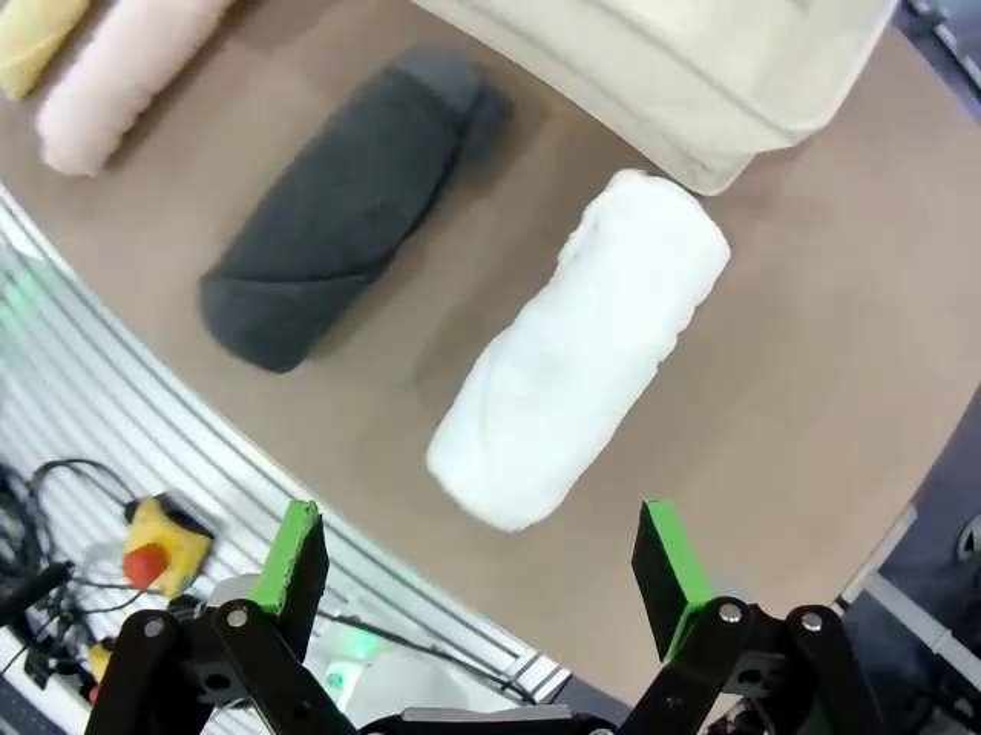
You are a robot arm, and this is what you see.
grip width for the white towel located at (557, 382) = 0.078 metres
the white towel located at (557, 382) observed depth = 0.282 metres
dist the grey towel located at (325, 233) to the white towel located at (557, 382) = 0.144 metres
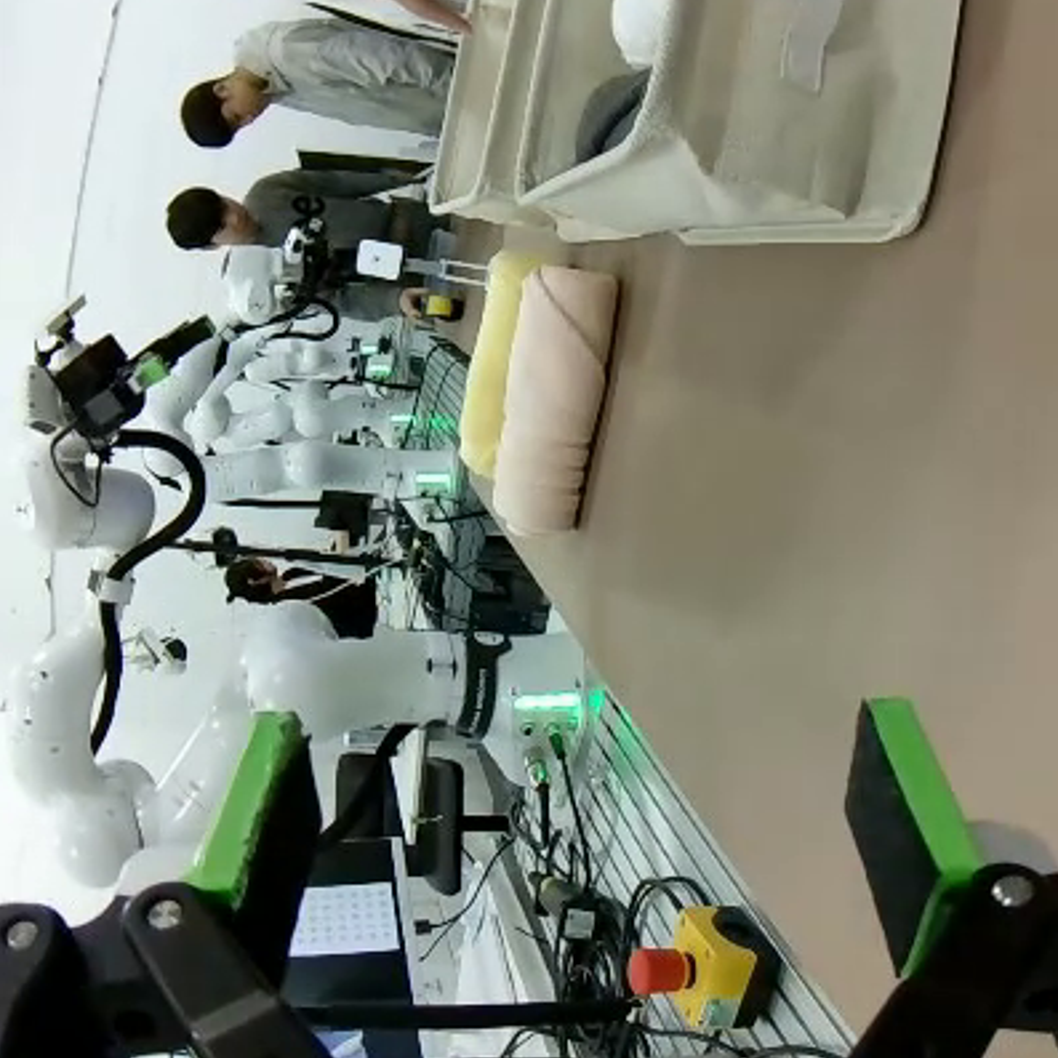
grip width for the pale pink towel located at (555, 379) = 0.071 metres
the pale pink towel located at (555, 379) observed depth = 0.733 metres
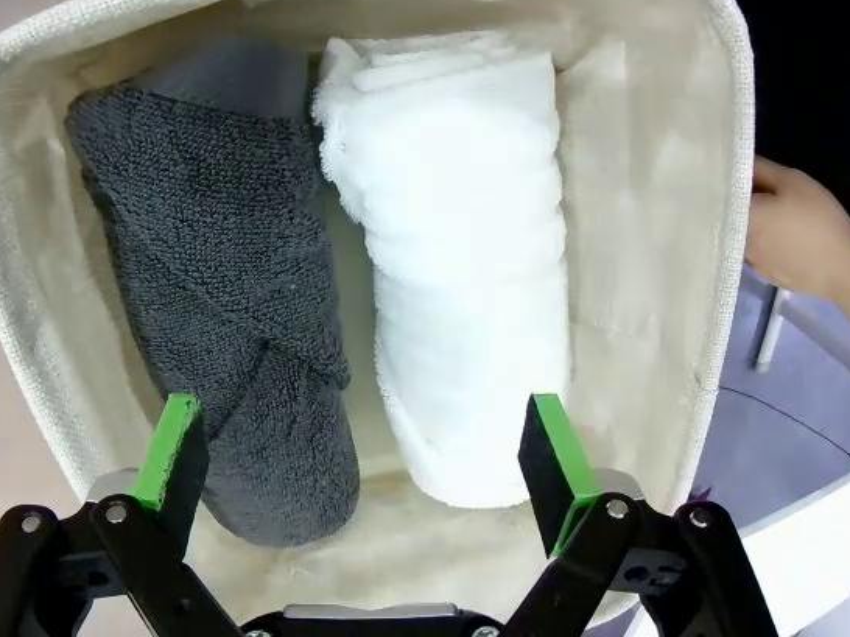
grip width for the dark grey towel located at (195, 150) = 0.072 metres
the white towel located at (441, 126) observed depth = 0.164 metres
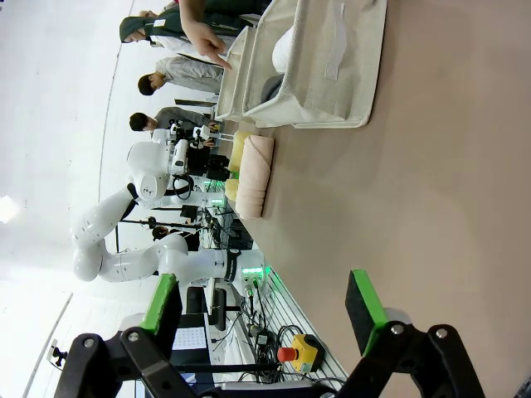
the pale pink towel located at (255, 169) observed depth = 0.732 metres
